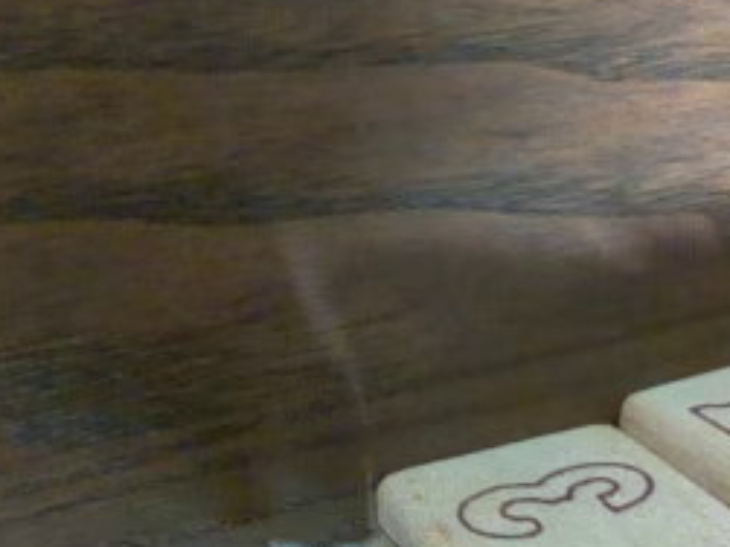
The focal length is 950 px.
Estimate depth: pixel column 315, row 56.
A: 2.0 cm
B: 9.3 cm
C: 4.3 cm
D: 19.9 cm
B

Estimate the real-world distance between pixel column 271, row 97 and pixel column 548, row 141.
3.0 cm

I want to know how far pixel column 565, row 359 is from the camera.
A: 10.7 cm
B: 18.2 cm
A

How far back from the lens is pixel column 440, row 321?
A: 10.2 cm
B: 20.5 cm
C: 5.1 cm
A

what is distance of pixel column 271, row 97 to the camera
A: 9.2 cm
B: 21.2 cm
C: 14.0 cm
A

